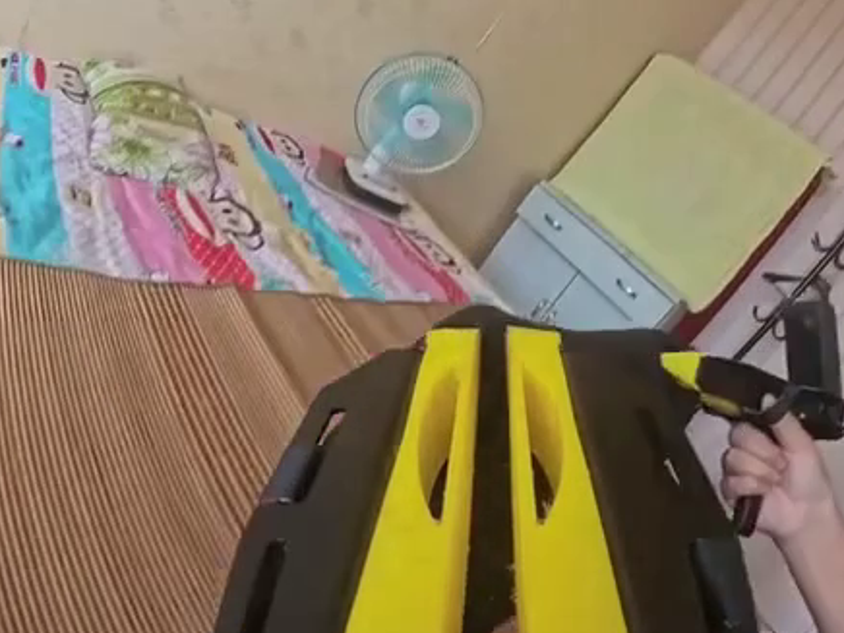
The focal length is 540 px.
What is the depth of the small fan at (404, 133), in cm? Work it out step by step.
Real size ≈ 32.2 cm
Opposite edges: (356, 106), (456, 162)
Size in pixels = √((456 - 356)² + (162 - 106)²) = 115 px
Depth = focal length × real size / size in pixels = 540 × 32.2 / 115 = 151.2 cm
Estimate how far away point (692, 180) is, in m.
2.142
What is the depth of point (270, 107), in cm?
139.2
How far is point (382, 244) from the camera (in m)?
1.316
